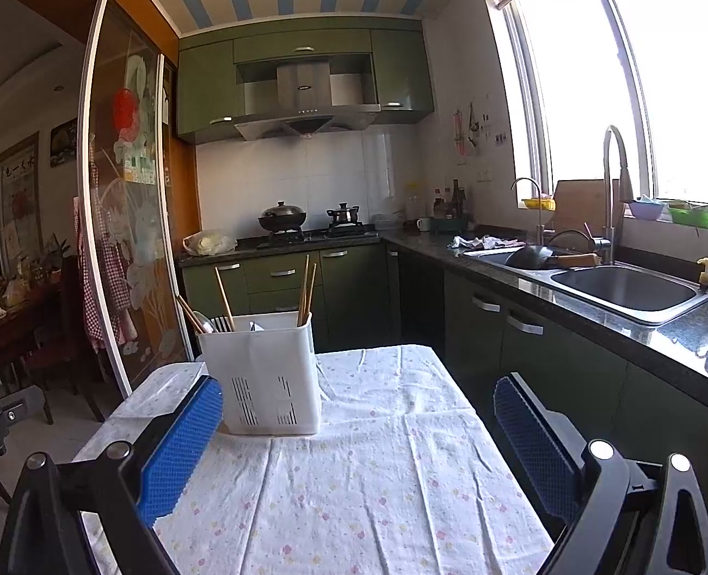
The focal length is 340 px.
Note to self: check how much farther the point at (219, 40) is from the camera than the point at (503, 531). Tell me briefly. With the point at (503, 531) set to zero depth, the point at (219, 40) sits at 1.50 m.
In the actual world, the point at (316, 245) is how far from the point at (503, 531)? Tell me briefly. Going straight from the point at (316, 245) to the point at (503, 531) covers 1.87 m.
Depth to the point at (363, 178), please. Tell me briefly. Measured from the camera, the point at (363, 178) is 2.52 m away.
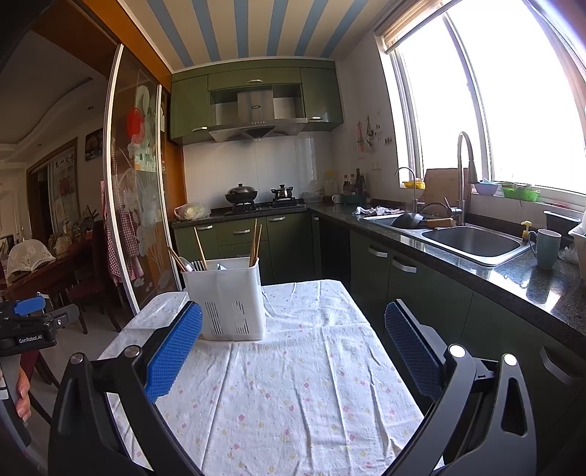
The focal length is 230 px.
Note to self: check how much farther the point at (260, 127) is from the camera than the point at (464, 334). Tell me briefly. With the point at (464, 334) set to zero depth, the point at (260, 127) sits at 1.57 m.
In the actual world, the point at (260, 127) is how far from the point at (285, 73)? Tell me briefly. Going straight from the point at (260, 127) to the point at (285, 73) covers 0.68 m.
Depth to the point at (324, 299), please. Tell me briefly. Measured from the camera, the point at (324, 299) is 0.56 m away.
